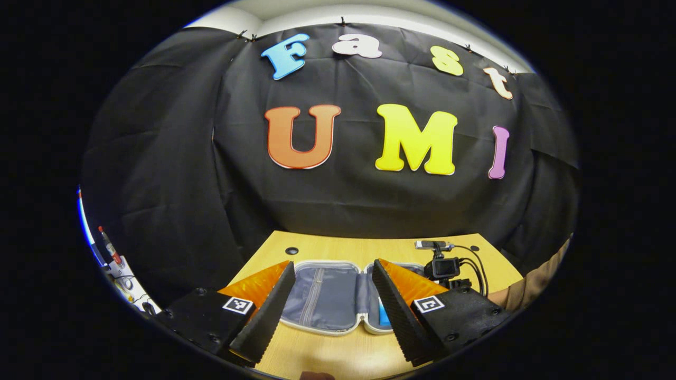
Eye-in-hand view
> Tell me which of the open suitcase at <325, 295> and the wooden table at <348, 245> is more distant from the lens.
wooden table
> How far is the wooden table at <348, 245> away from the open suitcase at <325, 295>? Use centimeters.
30.3
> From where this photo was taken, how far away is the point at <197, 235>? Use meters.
0.528
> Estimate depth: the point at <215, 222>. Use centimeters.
61.2
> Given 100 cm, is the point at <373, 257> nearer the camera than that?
yes
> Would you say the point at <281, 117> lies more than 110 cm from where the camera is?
no
